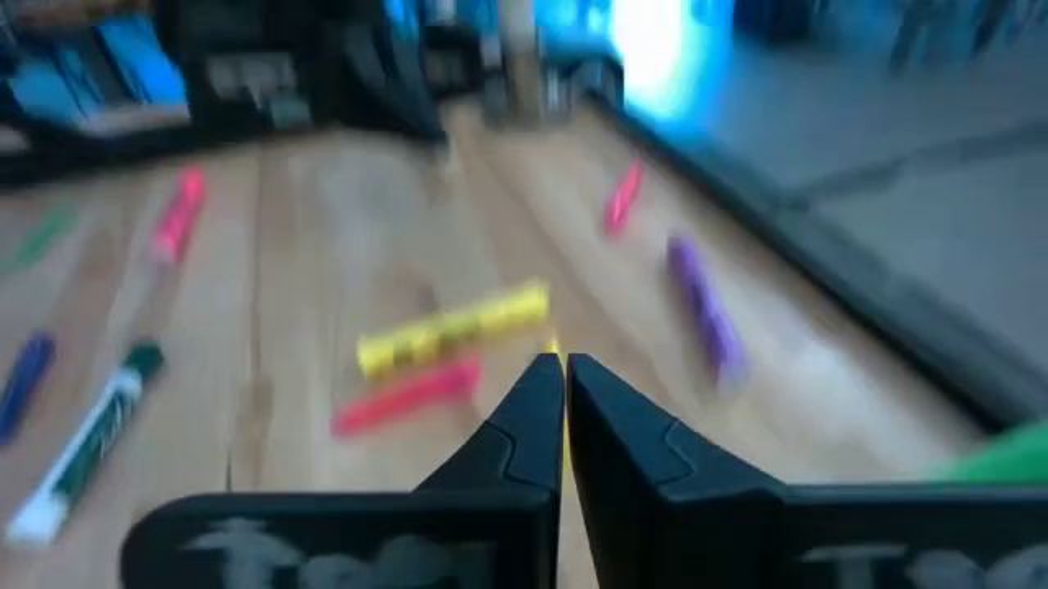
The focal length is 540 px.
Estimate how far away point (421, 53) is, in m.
0.329
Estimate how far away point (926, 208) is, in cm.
182.7
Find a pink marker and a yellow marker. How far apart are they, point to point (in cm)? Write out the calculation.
Pink marker: at (446, 383), depth ≈ 29.7 cm
Yellow marker: at (420, 342), depth ≈ 31.2 cm
Gap in the image plane ≈ 2.8 cm
Depth gap = 31.2 − 29.7 = 1.5 cm
Total distance = √(gap in the image plane² + depth gap²) = √(2.8² + 1.5²) = 3.2 cm
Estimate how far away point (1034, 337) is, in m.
1.370
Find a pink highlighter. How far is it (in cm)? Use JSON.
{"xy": [184, 210], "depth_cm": 44.8}
